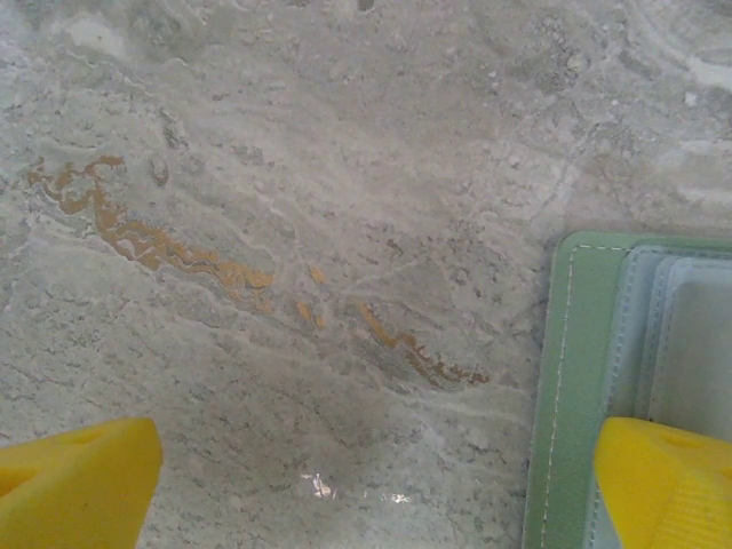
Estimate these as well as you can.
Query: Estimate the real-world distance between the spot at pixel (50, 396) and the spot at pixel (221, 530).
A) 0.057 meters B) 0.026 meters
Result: A
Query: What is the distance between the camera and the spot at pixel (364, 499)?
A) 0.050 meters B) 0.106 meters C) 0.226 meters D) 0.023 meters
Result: B
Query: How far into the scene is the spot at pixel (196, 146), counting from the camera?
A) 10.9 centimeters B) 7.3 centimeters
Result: A
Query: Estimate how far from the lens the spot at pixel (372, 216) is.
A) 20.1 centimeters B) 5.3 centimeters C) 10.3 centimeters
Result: C
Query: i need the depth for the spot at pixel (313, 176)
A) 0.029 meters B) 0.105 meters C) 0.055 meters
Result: B
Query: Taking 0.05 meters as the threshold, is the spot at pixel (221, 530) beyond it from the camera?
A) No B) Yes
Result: B
